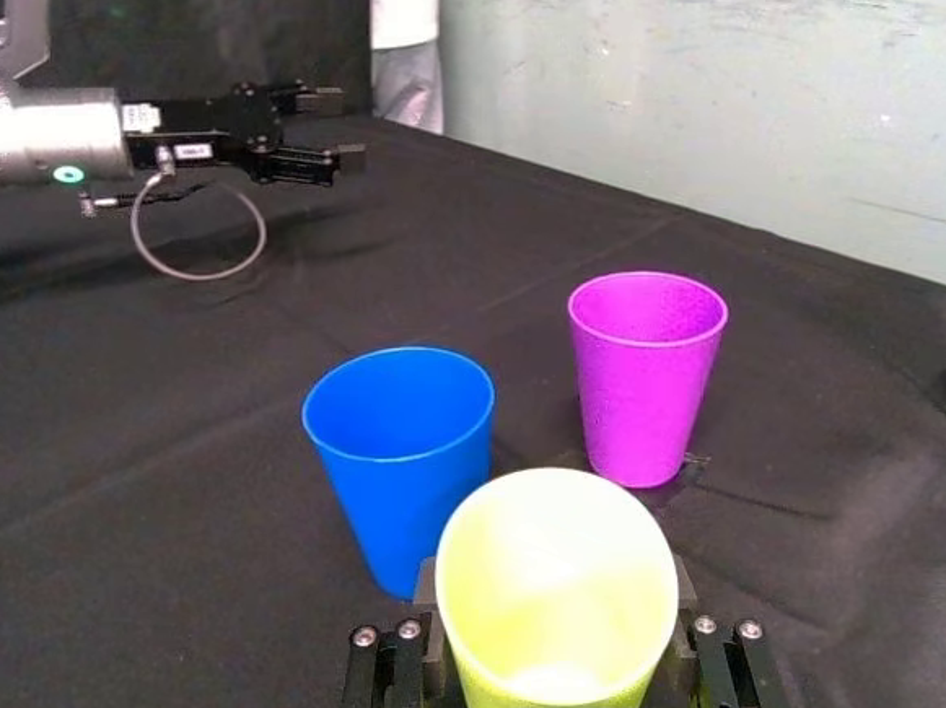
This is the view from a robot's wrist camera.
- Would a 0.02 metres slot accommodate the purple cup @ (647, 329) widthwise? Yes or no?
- No
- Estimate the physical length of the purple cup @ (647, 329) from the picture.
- Approximately 0.097 metres.
